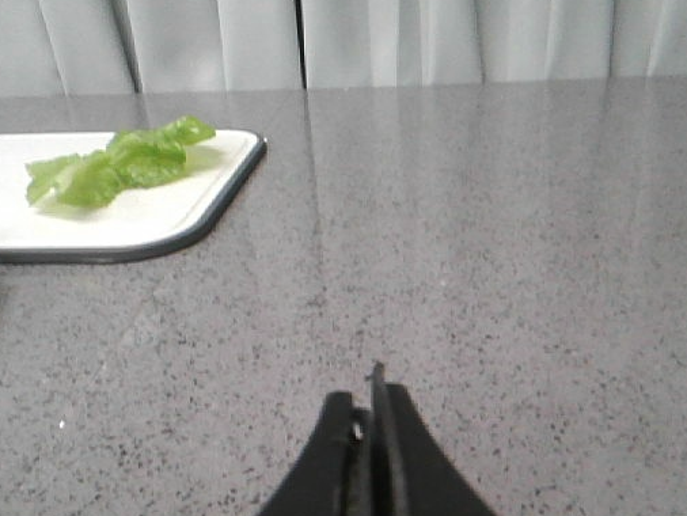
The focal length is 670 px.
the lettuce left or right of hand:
left
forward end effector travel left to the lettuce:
37.4 cm
